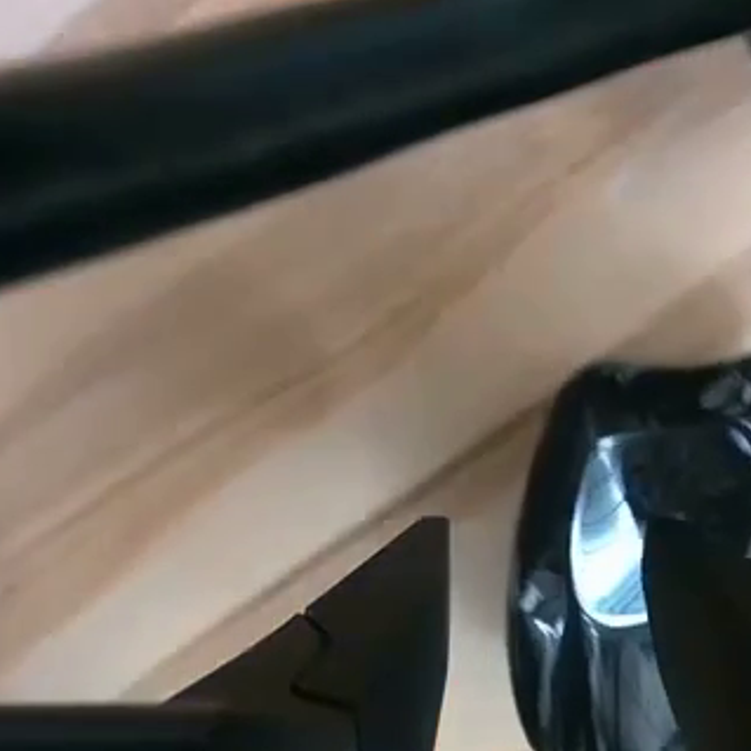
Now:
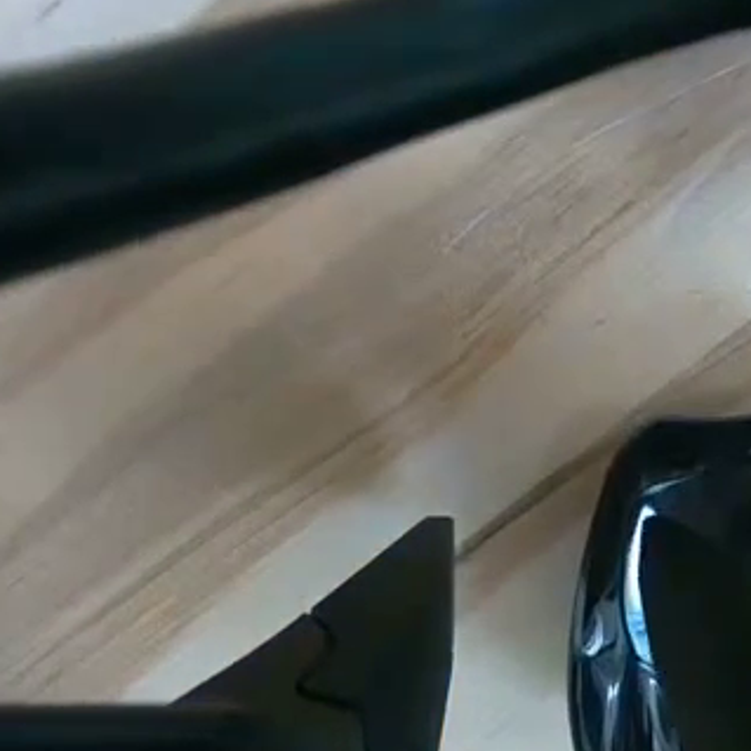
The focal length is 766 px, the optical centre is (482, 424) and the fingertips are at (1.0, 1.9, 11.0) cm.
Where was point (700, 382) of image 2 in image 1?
[647, 335]
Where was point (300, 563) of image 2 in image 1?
[246, 498]
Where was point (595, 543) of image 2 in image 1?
[533, 497]
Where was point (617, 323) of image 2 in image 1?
[570, 276]
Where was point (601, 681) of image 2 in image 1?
[540, 635]
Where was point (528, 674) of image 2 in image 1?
[468, 624]
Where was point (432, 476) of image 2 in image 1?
[382, 421]
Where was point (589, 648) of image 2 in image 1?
[525, 601]
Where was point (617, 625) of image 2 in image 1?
[561, 583]
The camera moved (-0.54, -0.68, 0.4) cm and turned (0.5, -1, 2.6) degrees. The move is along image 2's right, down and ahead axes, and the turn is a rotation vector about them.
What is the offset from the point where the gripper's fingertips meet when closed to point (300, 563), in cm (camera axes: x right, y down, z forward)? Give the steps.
Same point in image 1: (246, 498)
Lens distortion: small
With the camera's turn undone = (246, 498) rotated by (-0.5, 1, -2.6) degrees = (264, 515)
Parallax in y = 515 - 563 = -48 px
Pixels from centre = 515 - 424 = 91 px
Depth = (focal length * move down - pixels from centre * move ahead) / parallax = (766 * (-0.68) - 91 * 0.4) / (-48) = (-520.88 - 36.4) / (-48) = -557.28 / (-48) = 11.6 cm
Right of the camera = (x - centre x) * depth / focal length = (300 - 482) * 11.6 / 766 = -2.8 cm
Down from the camera = (y - centre y) * depth / focal length = (563 - 424) * 11.6 / 766 = 2.1 cm
From the fingertips = (right, down, depth) - fingertips = (-2.8, 2.1, 11.6) - (1.0, 1.9, 11.0) = (-3.8, 0.2, 0.6) cm
Between the fingers? maybe
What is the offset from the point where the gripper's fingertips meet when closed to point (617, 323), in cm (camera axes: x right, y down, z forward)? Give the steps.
Same point in image 1: (570, 276)
Lens distortion: small
With the camera's turn undone = (570, 276) rotated by (-0.5, 1, -2.6) degrees = (577, 278)
Parallax in y = 278 - 323 = -45 px
Pixels from centre = 278 - 424 = -146 px
Depth = (focal length * move down - pixels from centre * move ahead) / parallax = (766 * (-0.68) - (-146) * 0.4) / (-45) = (-520.88 - (-58.4)) / (-45) = -462.48 / (-45) = 10.3 cm
Right of the camera = (x - centre x) * depth / focal length = (617 - 482) * 10.3 / 766 = 1.8 cm
Down from the camera = (y - centre y) * depth / focal length = (323 - 424) * 10.3 / 766 = -1.4 cm
From the fingertips = (right, down, depth) - fingertips = (1.8, -1.4, 10.3) - (1.0, 1.9, 11.0) = (0.8, -3.3, -0.7) cm
Between the fingers? no
